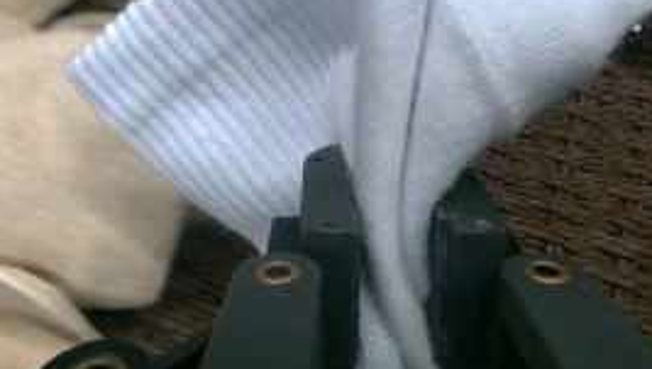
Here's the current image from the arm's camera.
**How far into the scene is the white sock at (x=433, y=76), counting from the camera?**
The depth of the white sock at (x=433, y=76) is 0.085 m.

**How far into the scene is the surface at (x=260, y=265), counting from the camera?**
The depth of the surface at (x=260, y=265) is 0.075 m.

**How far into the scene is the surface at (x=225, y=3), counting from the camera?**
The depth of the surface at (x=225, y=3) is 0.098 m.

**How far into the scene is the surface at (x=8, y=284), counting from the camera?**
The depth of the surface at (x=8, y=284) is 0.149 m.

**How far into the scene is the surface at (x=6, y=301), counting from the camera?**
The depth of the surface at (x=6, y=301) is 0.156 m.

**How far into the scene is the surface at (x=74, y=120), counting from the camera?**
The depth of the surface at (x=74, y=120) is 0.157 m.

